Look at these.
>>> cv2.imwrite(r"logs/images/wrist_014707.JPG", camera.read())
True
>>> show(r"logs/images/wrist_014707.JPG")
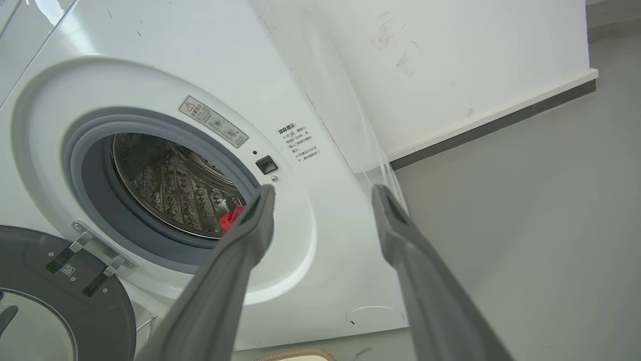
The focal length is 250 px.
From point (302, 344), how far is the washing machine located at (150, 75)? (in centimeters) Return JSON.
{"value_cm": 64.4}
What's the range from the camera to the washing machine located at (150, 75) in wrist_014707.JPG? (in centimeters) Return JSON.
{"value_cm": 26.7}
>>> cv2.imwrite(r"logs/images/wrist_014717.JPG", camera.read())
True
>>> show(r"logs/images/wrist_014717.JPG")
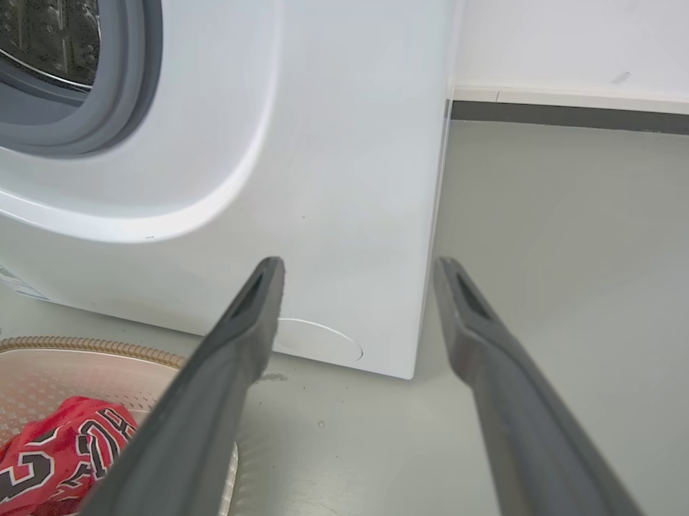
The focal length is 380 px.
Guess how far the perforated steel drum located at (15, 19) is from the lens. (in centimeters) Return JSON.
{"value_cm": 34.9}
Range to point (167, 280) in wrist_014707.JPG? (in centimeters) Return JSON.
{"value_cm": 51.9}
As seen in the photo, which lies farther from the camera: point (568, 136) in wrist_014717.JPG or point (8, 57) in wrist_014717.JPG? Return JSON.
{"value": "point (568, 136) in wrist_014717.JPG"}
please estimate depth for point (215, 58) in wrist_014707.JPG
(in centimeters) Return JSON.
{"value_cm": 23.6}
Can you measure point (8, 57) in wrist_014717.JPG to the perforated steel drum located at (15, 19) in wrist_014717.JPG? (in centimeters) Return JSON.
{"value_cm": 4.3}
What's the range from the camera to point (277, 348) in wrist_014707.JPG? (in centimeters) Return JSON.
{"value_cm": 63.4}
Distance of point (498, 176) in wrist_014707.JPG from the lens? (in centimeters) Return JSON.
{"value_cm": 70.1}
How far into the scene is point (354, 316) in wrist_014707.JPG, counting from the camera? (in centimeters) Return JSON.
{"value_cm": 49.8}
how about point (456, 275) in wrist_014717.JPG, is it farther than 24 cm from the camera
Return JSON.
{"value": false}
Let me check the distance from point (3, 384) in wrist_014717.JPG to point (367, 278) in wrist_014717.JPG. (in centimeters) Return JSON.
{"value_cm": 42.0}
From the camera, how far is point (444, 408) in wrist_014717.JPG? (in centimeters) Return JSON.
{"value_cm": 44.8}
